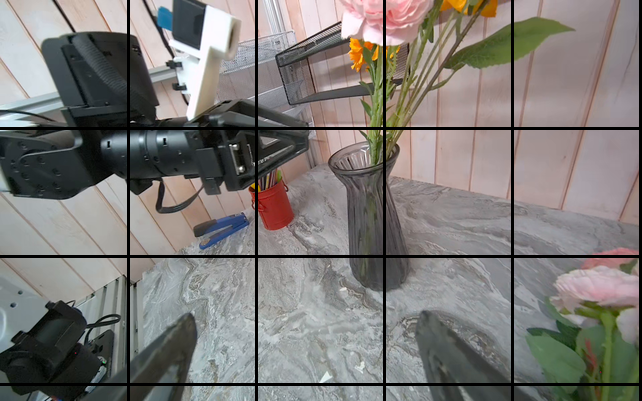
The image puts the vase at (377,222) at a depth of 311 mm.
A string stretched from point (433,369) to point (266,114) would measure 201 mm.
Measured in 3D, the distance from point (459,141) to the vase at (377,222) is 344 mm.
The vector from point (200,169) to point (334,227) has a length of 405 mm.
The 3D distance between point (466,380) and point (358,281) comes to 329 mm.
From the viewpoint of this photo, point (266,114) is 208 mm away.
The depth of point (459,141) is 501 mm.
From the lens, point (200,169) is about 198 mm away.
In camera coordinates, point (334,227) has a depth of 559 mm.
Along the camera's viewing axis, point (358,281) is 386 mm out.
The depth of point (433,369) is 86 mm.
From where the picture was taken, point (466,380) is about 70 mm away.
